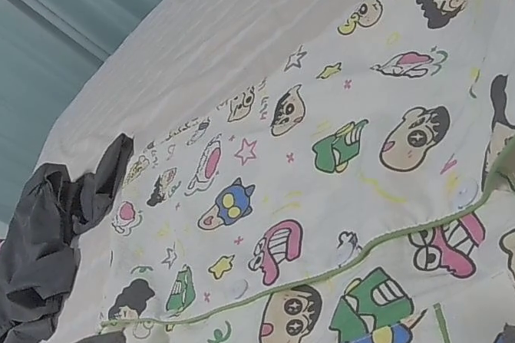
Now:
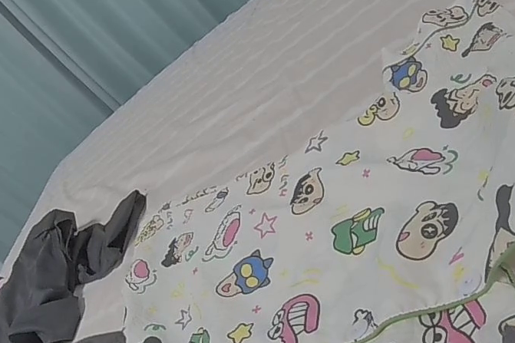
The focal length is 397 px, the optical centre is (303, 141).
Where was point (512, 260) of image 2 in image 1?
[512, 163]
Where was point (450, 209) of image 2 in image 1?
[441, 112]
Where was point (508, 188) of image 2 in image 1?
[504, 77]
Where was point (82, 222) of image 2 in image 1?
[75, 174]
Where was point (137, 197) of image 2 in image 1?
[124, 141]
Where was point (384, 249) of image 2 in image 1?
[368, 163]
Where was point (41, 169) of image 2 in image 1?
[40, 130]
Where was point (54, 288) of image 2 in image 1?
[49, 242]
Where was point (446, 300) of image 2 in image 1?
[438, 215]
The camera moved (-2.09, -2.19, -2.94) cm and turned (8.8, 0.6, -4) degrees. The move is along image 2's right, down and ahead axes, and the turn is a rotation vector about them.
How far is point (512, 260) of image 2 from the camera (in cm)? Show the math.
In image 1: (512, 163)
Lens distortion: too large to triangulate
Estimated depth ≈ 19.8 cm
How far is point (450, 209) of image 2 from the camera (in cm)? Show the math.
In image 1: (441, 112)
Lens distortion: too large to triangulate
Estimated depth ≈ 25.5 cm
